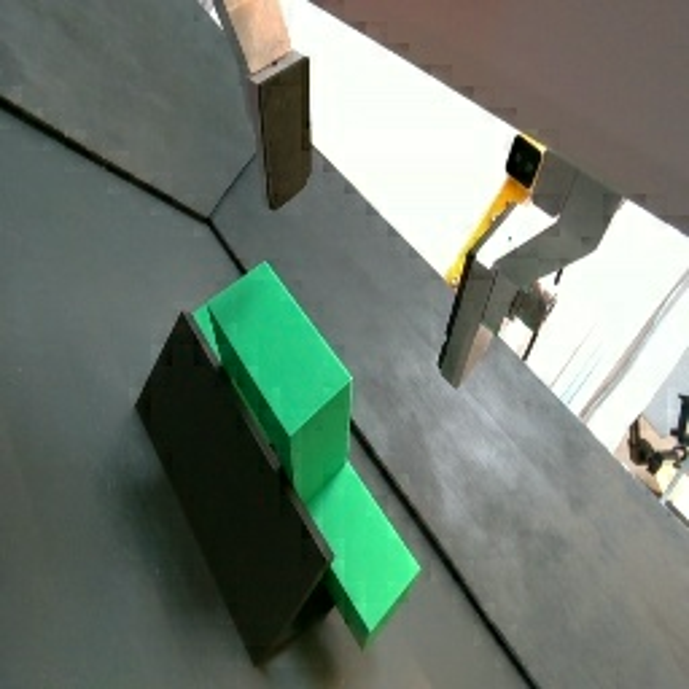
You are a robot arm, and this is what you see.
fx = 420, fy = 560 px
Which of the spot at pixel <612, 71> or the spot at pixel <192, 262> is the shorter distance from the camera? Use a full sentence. Of the spot at pixel <612, 71> and the spot at pixel <192, 262>, the camera is closer to the spot at pixel <612, 71>.
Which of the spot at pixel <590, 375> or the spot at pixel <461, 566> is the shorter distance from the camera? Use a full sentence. Of the spot at pixel <590, 375> and the spot at pixel <461, 566>, the camera is closer to the spot at pixel <461, 566>.
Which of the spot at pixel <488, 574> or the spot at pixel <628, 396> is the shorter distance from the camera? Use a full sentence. Of the spot at pixel <488, 574> and the spot at pixel <628, 396>, the camera is closer to the spot at pixel <488, 574>.
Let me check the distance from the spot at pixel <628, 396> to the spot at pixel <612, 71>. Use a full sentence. Measured in 3D, the distance from the spot at pixel <628, 396> to the spot at pixel <612, 71> is 21.3 inches.
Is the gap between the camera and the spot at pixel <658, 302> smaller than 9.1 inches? nope
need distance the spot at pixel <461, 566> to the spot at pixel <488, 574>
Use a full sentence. Measured point to point, the spot at pixel <461, 566> and the spot at pixel <488, 574> are 0.9 inches apart.
